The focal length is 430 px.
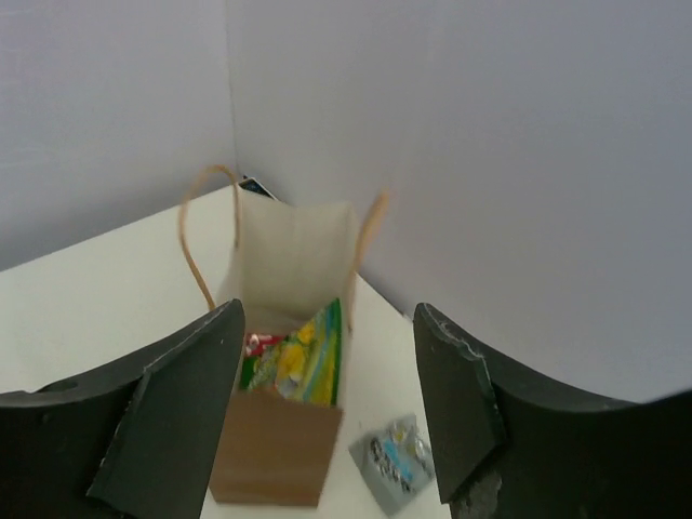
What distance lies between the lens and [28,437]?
0.165 ft

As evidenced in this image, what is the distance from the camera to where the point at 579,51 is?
0.34 m

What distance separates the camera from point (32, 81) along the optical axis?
549mm

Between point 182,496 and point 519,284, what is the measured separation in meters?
0.46

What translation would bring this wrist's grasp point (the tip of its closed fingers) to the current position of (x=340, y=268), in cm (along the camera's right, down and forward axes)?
(-0.1, -1.4, 31.9)

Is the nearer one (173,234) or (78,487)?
(78,487)

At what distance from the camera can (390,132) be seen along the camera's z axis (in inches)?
21.12

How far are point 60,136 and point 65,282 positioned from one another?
0.702 ft

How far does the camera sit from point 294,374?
1.471ft

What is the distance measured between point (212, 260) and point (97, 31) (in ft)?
1.15

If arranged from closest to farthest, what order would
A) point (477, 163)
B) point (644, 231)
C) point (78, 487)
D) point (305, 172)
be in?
point (78, 487)
point (644, 231)
point (477, 163)
point (305, 172)

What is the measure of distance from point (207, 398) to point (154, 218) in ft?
2.31

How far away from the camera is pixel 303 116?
0.65 meters

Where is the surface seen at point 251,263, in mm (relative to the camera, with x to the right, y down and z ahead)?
(-102, -3, 456)

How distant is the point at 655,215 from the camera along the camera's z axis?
0.35 m

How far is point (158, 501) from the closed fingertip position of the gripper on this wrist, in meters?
0.08

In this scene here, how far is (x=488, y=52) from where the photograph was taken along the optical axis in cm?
39.9

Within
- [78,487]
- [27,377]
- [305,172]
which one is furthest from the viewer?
[305,172]

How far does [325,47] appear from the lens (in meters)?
0.55

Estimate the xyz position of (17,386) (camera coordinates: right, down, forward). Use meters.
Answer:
(-0.404, 0.148, 0.515)

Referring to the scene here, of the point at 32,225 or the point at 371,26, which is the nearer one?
the point at 371,26

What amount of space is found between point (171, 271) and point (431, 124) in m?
0.45

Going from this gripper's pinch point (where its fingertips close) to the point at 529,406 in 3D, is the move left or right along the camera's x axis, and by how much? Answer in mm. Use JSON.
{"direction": "right", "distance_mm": 33}

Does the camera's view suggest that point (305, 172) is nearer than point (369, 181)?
No

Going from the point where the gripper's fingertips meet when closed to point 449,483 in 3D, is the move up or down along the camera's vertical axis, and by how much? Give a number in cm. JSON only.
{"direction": "down", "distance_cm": 3.7}

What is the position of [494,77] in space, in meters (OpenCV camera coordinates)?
(0.143, -0.182, 0.405)

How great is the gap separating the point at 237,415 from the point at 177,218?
0.54m
